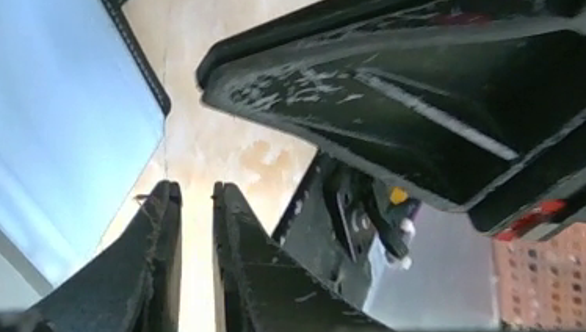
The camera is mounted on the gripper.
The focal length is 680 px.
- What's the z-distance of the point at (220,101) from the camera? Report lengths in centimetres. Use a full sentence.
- The point at (220,101) sits 16.1 centimetres from the camera.
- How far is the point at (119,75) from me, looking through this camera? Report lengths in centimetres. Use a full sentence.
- From the viewpoint of this photo, the point at (119,75) is 20.4 centimetres away.
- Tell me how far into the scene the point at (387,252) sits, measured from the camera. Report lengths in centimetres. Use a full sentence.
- The estimated depth of the point at (387,252) from the camera is 48.2 centimetres.
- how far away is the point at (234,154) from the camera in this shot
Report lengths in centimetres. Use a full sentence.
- The camera sees the point at (234,154) at a depth of 29.7 centimetres.
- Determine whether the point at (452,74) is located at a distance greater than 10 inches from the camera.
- Nope.
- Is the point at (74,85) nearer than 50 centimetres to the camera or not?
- Yep.
